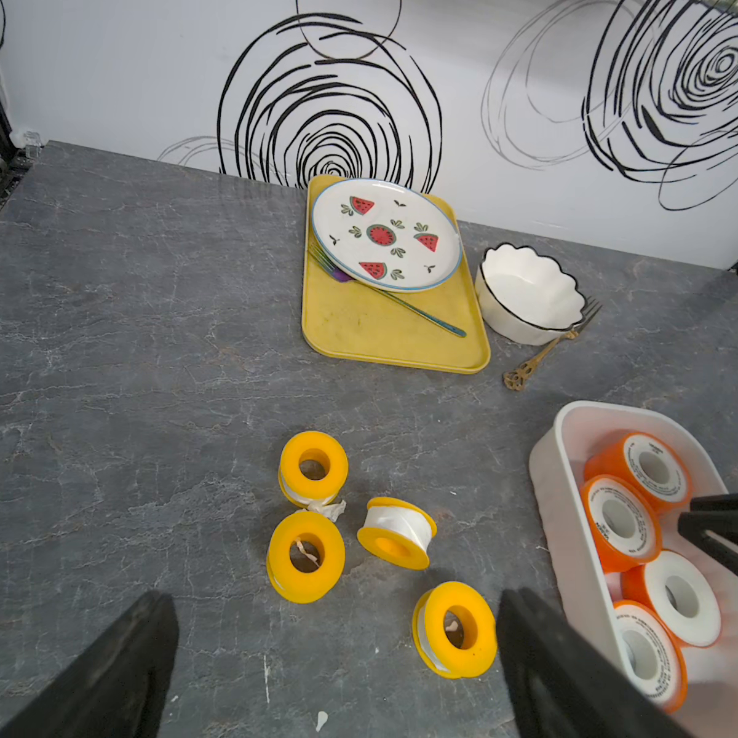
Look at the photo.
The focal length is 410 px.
whats the distance to the gold fork located at column 517, row 377 from the gripper fingers
Report lengths in m. A rough figure will do. Tell me briefly. 0.44 m.
how far ahead along the gripper direction is the orange sealing tape spool located at column 628, row 539
Report lengths in m. A rough figure will do. Tell me briefly. Still 0.18 m.
Lateral offset, tool tip to the orange sealing tape spool located at column 628, row 539? Report lengths in m. A rough figure will do. Tell me briefly. Estimate: 0.24 m to the right.
